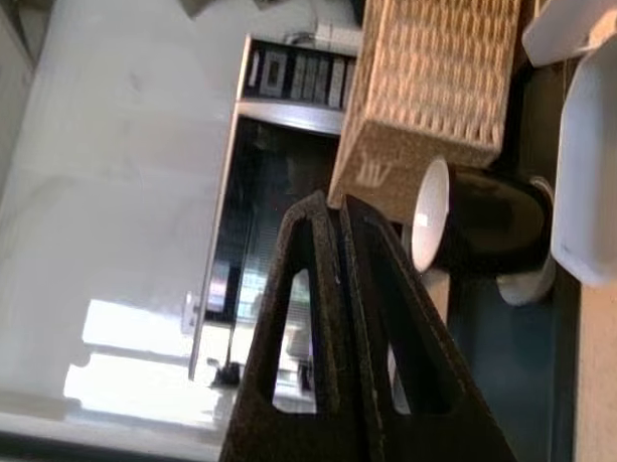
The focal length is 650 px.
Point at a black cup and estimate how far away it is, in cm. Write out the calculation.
Position in the image: (480, 222)
Edges: (477, 274), (484, 170)
Size in the image = sqrt((484 - 477)^2 + (274 - 170)^2) = 104 px
True size: about 8.4 cm
Distance = focal length * true size / size in the image = 650 * 8.4 / 104 = 52.5 cm
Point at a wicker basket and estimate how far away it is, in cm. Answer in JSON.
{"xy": [435, 61], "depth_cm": 65.1}
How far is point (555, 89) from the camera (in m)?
0.57
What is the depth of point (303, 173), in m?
0.96
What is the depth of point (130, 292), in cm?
140.2
